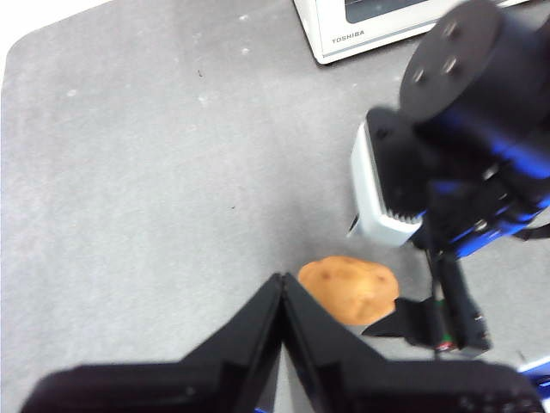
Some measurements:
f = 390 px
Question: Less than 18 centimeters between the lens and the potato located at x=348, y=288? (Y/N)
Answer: N

